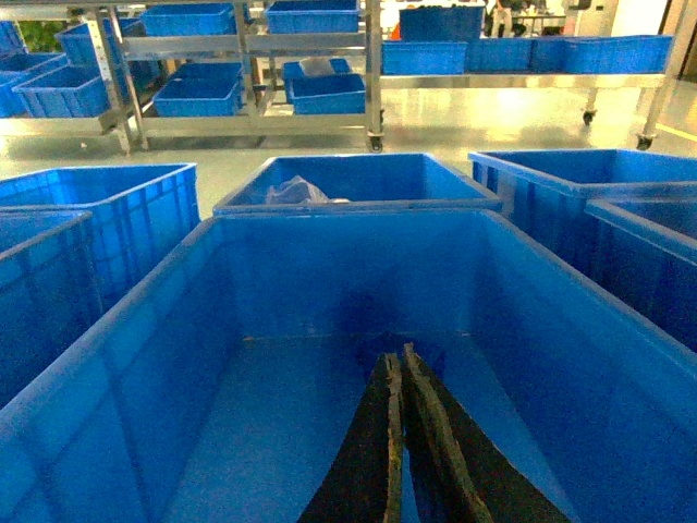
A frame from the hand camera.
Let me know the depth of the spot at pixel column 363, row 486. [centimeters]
6.3
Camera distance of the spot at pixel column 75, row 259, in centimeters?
49.4
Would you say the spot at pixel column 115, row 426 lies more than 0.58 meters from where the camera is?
no
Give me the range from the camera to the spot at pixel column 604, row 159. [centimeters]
94.4
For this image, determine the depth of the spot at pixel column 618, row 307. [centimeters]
26.3
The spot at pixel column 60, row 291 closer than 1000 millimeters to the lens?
yes
